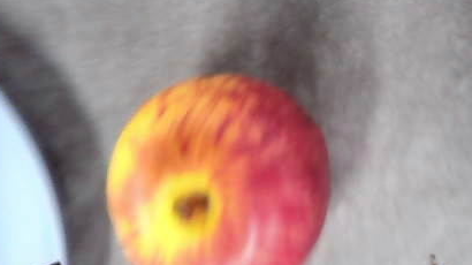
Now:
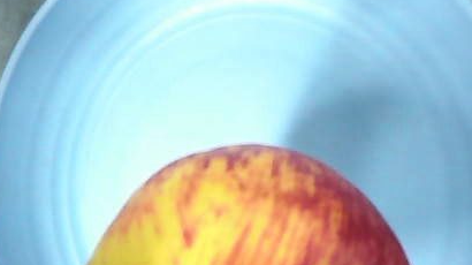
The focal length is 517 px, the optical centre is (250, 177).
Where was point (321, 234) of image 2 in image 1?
moved
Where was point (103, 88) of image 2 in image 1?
out of view
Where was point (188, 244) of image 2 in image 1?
moved
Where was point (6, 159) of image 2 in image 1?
out of view
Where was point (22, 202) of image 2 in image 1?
out of view
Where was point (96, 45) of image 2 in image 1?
out of view
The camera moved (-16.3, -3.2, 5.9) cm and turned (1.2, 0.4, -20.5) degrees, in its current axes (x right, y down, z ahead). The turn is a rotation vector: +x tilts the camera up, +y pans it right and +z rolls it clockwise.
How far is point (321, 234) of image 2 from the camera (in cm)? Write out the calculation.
Match in image 1: it moved, so can't triangulate
Depth by eye ≈ 8.7 cm
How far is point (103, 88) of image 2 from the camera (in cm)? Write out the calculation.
Match in image 1: out of view, so can't triangulate
Depth by eye ≈ 21.7 cm
